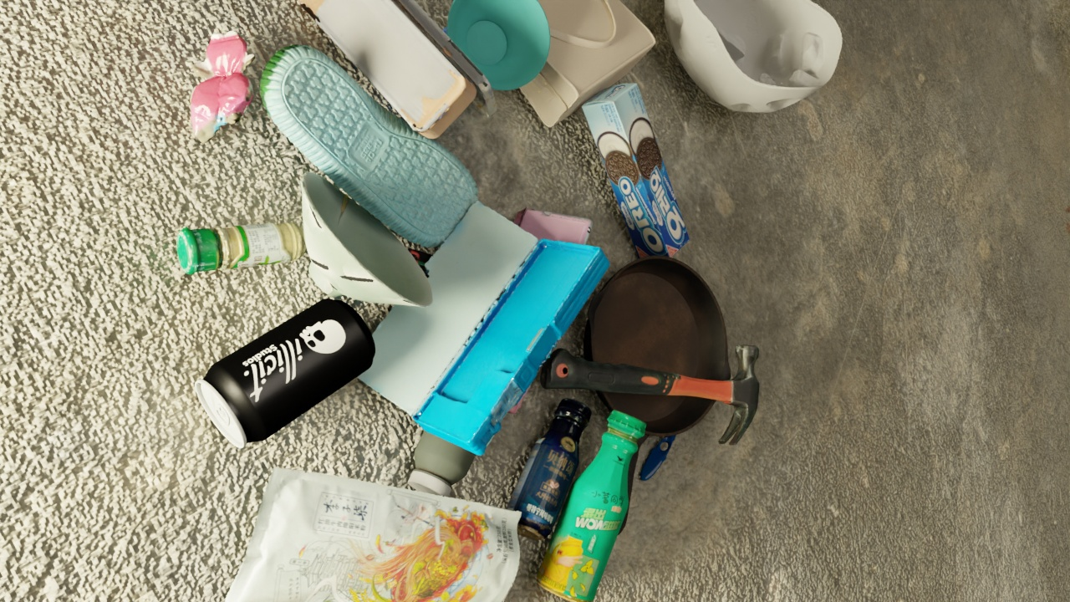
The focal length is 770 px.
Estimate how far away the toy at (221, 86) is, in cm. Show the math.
Edges: (213, 34), (206, 141)
Physical size ≈ 10.2 cm
Size in the image = √((213 − 206)² + (141 − 34)²) = 107 px
Distance = focal length × physical size ÷ size in the image = 770 × 10.2 ÷ 107 = 73.4 cm
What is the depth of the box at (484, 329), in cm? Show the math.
Edges: (552, 240), (424, 431)
Physical size ≈ 23.8 cm
Size in the image = √((552 − 424)² + (431 − 240)²) = 230 px
Distance = focal length × physical size ÷ size in the image = 770 × 23.8 ÷ 230 = 79.7 cm
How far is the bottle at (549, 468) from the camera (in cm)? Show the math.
Edges: (580, 403), (521, 535)
Physical size ≈ 16.3 cm
Size in the image = √((580 − 521)² + (535 − 403)²) = 145 px
Distance = focal length × physical size ÷ size in the image = 770 × 16.3 ÷ 145 = 86.6 cm
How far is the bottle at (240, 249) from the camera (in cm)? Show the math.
Edges: (177, 251), (304, 244)
Physical size ≈ 11.8 cm
Size in the image = √((304 − 177)² + (251 − 244)²) = 127 px
Distance = focal length × physical size ÷ size in the image = 770 × 11.8 ÷ 127 = 71.5 cm
